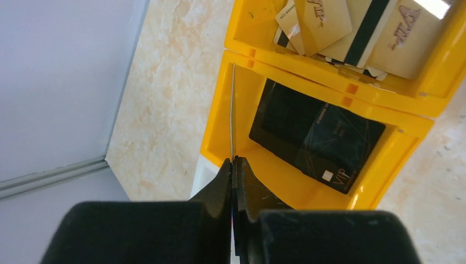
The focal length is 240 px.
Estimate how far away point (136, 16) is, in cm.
42.9
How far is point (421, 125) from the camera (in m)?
0.175
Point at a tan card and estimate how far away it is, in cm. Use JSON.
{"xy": [324, 19], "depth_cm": 20.8}
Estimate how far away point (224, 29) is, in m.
0.317
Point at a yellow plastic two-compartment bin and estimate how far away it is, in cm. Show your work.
Position in the image: (306, 194)
Endpoints: (210, 111), (395, 175)
Size in the image = sqrt((395 - 210)^2 + (175 - 111)^2) = 196 px
True size ≈ 17.9 cm
Distance = focal length * true size / size in the image = 240 * 17.9 / 196 = 21.9 cm
